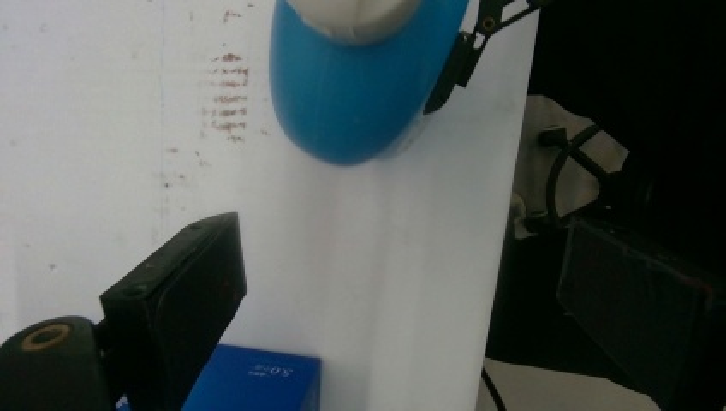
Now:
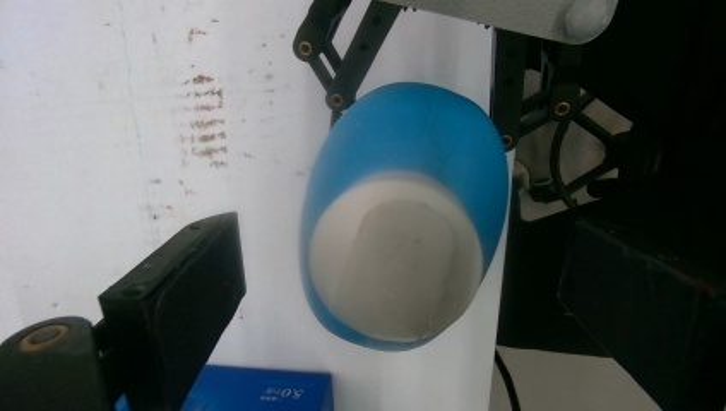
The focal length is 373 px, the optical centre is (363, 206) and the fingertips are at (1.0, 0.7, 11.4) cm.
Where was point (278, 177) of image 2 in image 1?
[290, 155]
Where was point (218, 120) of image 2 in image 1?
[241, 97]
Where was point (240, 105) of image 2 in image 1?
[264, 84]
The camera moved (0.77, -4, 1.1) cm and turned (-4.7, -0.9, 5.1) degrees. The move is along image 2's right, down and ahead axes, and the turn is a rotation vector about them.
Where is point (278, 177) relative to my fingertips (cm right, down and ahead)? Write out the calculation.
Match in image 1: (290, 155)
Lens distortion: small
Corrected for the turn = (290, 155) rotated by (4.7, 0.9, -5.1) degrees = (289, 130)
Parallax in y = 130 - 177 = -47 px
Pixels from centre = 130 - 206 = -76 px
Depth = (focal length * move down - pixels from centre * move ahead) / parallax = (373 * (-4) - (-76) * 1.1) / (-47) = (-1492 - (-83.6)) / (-47) = -1408.4 / (-47) = 30.0 cm
Right of the camera = (x - centre x) * depth / focal length = (278 - 363) * 30.0 / 373 = -6.8 cm
Down from the camera = (y - centre y) * depth / focal length = (177 - 206) * 30.0 / 373 = -2.3 cm
Offset = (right, down, depth) - fingertips = (-6.8, -2.3, 30.0) - (1.0, 0.7, 11.4) = (-7.8, -3.0, 18.6) cm
Is that point where the fingertips would close? no
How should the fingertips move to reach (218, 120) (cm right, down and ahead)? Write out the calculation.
Match in image 1: (241, 97)
Lens distortion: small
Corrected for the turn = (241, 97) rotated by (4.7, 0.9, -5.1) degrees = (234, 75)
Parallax in y = 75 - 120 = -45 px
Pixels from centre = 75 - 206 = -131 px
Depth = (focal length * move down - pixels from centre * move ahead) / parallax = (373 * (-4) - (-131) * 1.1) / (-45) = (-1492 - (-144.1)) / (-45) = -1347.9 / (-45) = 30.0 cm
Right of the camera = (x - centre x) * depth / focal length = (218 - 363) * 30.0 / 373 = -11.7 cm
Down from the camera = (y - centre y) * depth / focal length = (120 - 206) * 30.0 / 373 = -6.9 cm
Offset = (right, down, depth) - fingertips = (-11.7, -6.9, 30.0) - (1.0, 0.7, 11.4) = (-12.7, -7.6, 18.6) cm
Is that point where the fingertips would close? no
